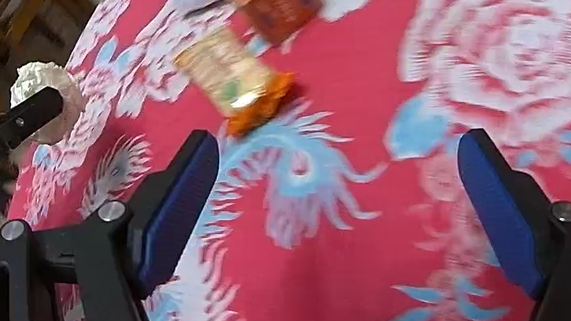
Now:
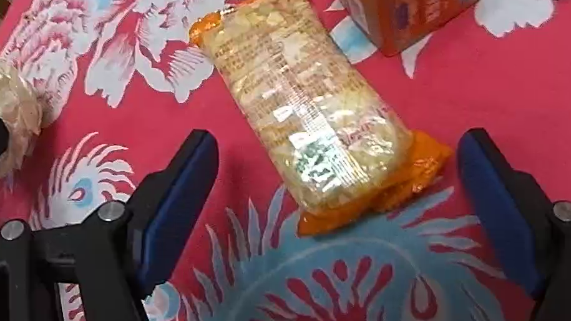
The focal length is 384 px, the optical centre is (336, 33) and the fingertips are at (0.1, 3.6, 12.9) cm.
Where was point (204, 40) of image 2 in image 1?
[181, 62]
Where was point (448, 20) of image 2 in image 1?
[307, 20]
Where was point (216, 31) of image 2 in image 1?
[186, 56]
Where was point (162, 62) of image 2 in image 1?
[161, 85]
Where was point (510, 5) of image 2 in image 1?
[343, 2]
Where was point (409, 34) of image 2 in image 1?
[281, 30]
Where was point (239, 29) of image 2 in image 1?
[196, 51]
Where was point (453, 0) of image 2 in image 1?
[301, 7]
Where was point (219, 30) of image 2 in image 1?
[187, 55]
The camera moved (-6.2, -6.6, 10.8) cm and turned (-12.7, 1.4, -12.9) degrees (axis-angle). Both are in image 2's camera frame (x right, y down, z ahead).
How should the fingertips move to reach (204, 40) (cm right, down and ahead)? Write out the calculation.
In image 1: (181, 62)
Lens distortion: small
With the camera's turn undone = (181, 62) rotated by (12.7, -1.4, 12.9) degrees = (174, -61)
Parallax in y = -61 - 40 = -101 px
Pixels from centre = -61 - 33 = -94 px
Depth = (focal length · move down - pixels from centre · move ahead) / parallax = (384 · (-6.6) - (-94) · 10.8) / (-101) = (-2534.4 - (-1015.2)) / (-101) = -1519.2 / (-101) = 15.0 cm
Right of the camera ≈ -5.4 cm
Down from the camera ≈ 0.3 cm
From the fingertips = (right, down, depth) - fingertips = (-5.4, 0.3, 15.0) - (0.1, 3.6, 12.9) = (-5.5, -3.3, 2.1) cm
Between the fingers? no
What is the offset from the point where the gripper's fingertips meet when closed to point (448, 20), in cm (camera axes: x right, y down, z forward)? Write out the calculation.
In image 1: (307, 20)
Lens distortion: small
With the camera's turn undone = (307, 20) rotated by (12.7, -1.4, 12.9) degrees = (310, -74)
Parallax in x = 310 - 448 = -138 px
Pixels from centre = 310 - 336 = -26 px
Depth = (focal length · move right - pixels from centre · move ahead) / parallax = (384 · (-6.2) - (-26) · 10.8) / (-138) = (-2380.8 - (-280.8)) / (-138) = -2100 / (-138) = 15.2 cm
Right of the camera ≈ 4.6 cm
Down from the camera ≈ -0.5 cm
From the fingertips = (right, down, depth) - fingertips = (4.6, -0.5, 15.2) - (0.1, 3.6, 12.9) = (4.5, -4.1, 2.3) cm
Between the fingers? no
